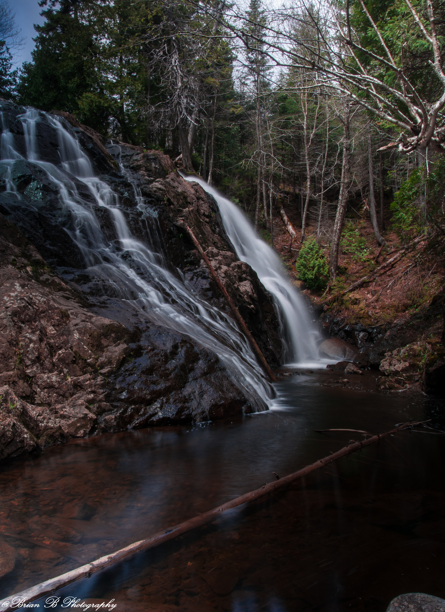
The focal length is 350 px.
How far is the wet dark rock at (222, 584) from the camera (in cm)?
216.4
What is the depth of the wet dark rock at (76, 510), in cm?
295.1
